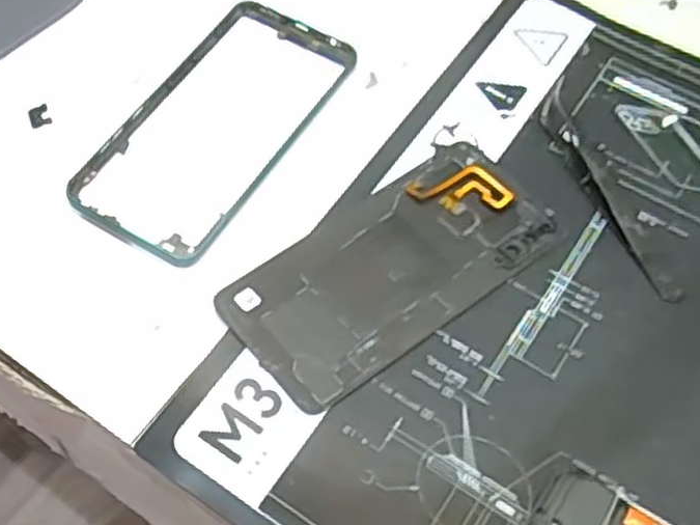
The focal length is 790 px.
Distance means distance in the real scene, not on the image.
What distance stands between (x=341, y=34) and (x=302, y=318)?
0.177 meters

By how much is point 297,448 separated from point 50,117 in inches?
8.23

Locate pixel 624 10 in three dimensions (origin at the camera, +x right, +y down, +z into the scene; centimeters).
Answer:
(14.2, -13.2, 47.6)

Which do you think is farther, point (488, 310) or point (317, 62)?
point (317, 62)

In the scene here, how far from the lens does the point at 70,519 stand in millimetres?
1022

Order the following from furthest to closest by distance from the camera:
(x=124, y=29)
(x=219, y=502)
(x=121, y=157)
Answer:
(x=124, y=29) → (x=121, y=157) → (x=219, y=502)

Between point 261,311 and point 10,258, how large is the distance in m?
0.116

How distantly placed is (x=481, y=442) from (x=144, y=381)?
13.7cm

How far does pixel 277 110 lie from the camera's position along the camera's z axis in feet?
1.321

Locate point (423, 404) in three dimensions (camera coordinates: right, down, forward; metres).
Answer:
(0.028, 0.058, 0.324)

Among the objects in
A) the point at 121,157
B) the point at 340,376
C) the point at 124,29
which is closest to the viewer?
the point at 340,376

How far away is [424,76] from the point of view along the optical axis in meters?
0.430

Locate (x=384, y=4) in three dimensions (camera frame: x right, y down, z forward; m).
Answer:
(0.014, -0.139, 0.457)

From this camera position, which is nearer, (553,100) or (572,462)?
(572,462)

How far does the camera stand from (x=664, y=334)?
1.181ft

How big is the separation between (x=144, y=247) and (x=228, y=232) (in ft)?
0.128

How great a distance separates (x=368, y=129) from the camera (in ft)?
1.323

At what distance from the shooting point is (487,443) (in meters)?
0.320

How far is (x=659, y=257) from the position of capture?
378 mm

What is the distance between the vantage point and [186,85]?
40.4cm

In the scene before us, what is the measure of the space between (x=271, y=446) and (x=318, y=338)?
2.05 inches

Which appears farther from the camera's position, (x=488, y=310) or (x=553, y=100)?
(x=553, y=100)

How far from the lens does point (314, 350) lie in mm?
327
